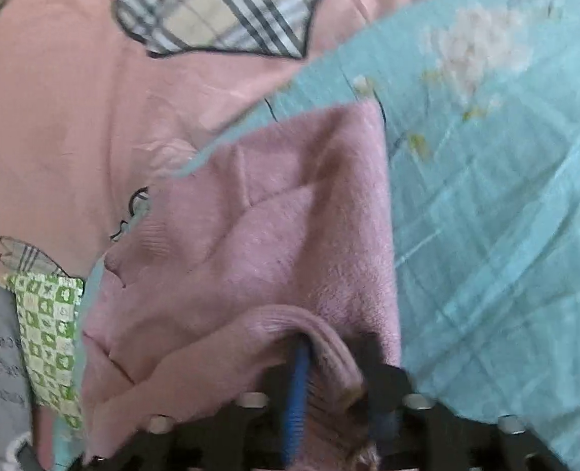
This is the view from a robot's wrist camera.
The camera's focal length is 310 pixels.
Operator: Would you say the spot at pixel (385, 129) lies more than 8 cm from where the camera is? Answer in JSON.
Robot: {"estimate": true}
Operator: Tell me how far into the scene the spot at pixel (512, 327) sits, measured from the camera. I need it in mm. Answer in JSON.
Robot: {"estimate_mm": 92}
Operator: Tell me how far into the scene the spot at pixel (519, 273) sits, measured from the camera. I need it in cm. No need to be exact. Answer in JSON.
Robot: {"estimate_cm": 9}
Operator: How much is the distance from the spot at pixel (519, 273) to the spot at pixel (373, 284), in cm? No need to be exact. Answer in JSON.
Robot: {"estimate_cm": 6}
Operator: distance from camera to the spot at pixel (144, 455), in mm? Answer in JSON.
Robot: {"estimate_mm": 57}
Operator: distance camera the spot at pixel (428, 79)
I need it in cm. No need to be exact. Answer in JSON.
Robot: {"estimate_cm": 14}
